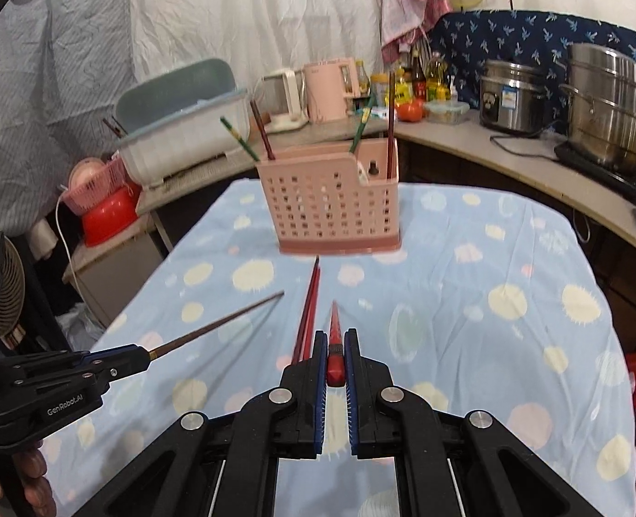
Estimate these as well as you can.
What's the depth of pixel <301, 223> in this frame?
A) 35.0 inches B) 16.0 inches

B

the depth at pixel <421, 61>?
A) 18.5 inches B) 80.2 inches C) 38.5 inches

C

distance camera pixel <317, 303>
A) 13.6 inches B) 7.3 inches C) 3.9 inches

A

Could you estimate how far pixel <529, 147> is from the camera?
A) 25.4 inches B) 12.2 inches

A

